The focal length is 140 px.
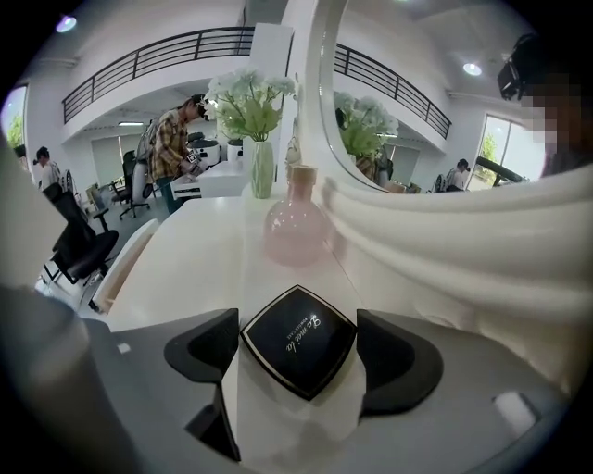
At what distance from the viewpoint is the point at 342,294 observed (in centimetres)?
14.2

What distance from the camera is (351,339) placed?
93 millimetres

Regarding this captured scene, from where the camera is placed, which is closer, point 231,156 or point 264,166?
point 264,166

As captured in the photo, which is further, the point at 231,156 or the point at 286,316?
the point at 231,156

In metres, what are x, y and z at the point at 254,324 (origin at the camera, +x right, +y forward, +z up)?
(-0.032, 0.096, -0.064)

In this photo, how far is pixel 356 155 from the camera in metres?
0.322

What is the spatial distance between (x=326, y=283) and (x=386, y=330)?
9.2 centimetres

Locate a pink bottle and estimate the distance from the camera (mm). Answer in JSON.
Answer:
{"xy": [296, 228], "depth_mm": 157}

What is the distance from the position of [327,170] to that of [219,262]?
0.880 ft

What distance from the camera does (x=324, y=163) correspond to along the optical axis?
19.2 centimetres

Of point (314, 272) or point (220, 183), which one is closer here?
point (314, 272)

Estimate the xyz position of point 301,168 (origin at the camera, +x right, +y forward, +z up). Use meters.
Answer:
(0.006, 0.130, 0.073)

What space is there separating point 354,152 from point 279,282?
14.43 inches

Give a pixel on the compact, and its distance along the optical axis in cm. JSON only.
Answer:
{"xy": [298, 341], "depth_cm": 9.1}

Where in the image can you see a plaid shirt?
(171, 139)

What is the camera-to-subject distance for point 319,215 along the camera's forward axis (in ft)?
0.504

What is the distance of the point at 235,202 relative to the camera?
535 millimetres

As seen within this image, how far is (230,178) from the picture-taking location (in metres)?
0.960

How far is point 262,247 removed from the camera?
189mm

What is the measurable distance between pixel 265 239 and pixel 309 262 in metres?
0.064
